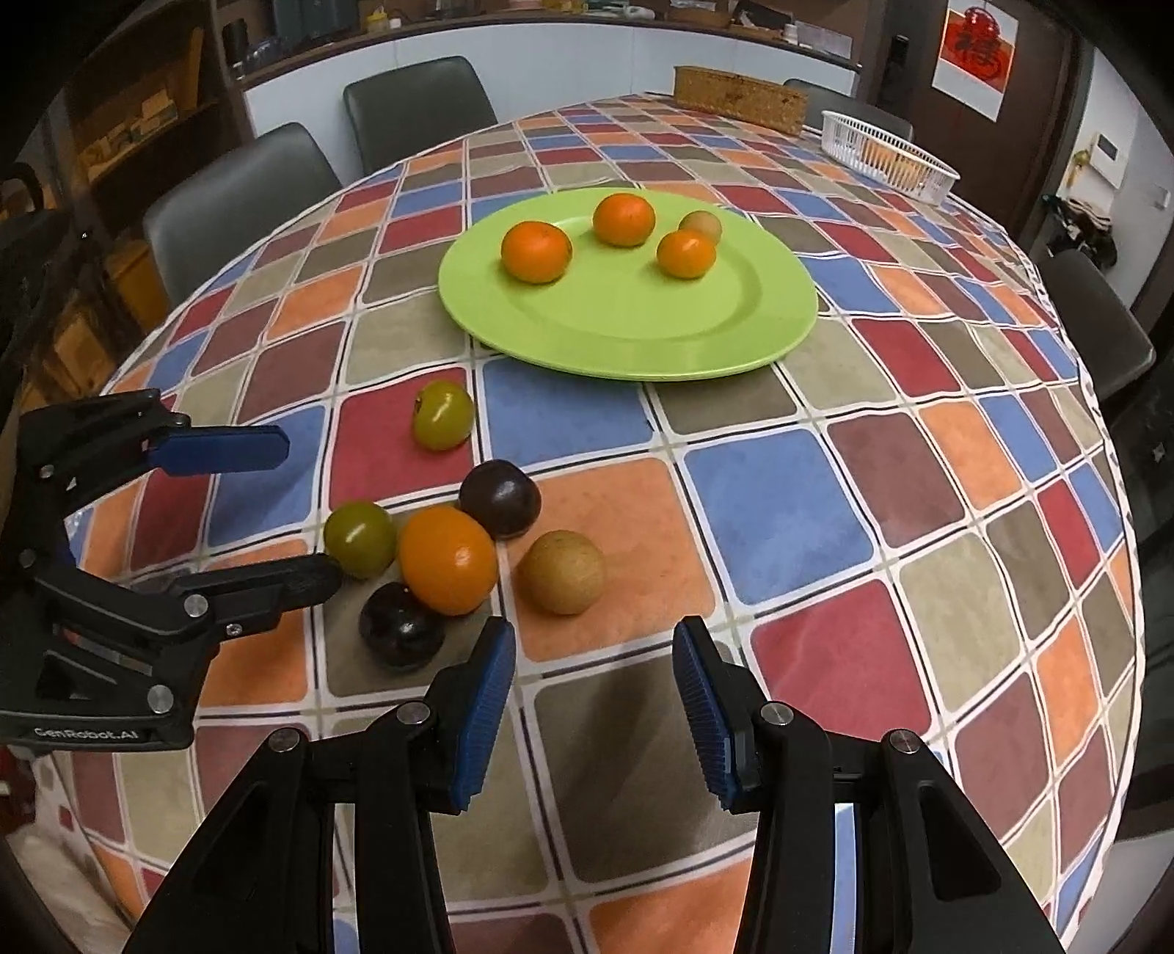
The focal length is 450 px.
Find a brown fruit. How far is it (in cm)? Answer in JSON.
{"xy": [563, 571], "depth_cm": 13.7}
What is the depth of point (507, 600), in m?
0.15
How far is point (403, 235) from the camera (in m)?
0.30
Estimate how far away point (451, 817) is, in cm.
11.5
